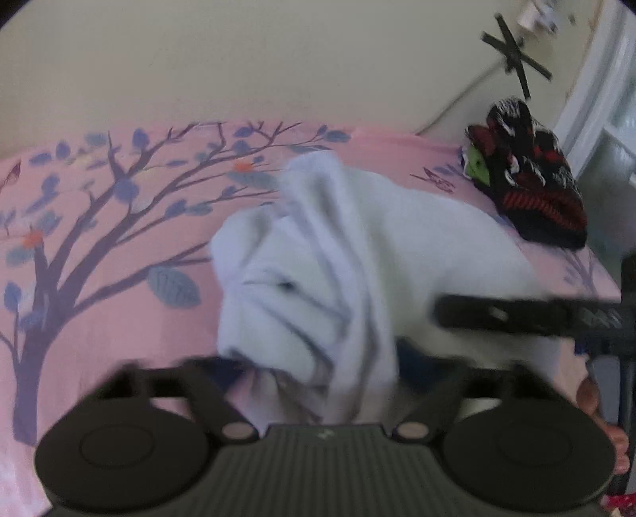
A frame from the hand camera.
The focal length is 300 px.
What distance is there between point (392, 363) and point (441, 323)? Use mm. About 42 mm.
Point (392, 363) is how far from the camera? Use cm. About 11.8 cm.
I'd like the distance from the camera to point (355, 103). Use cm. About 38.7 cm.
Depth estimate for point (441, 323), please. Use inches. About 5.7 in.
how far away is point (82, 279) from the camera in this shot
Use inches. About 5.8 in.
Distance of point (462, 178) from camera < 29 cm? No.
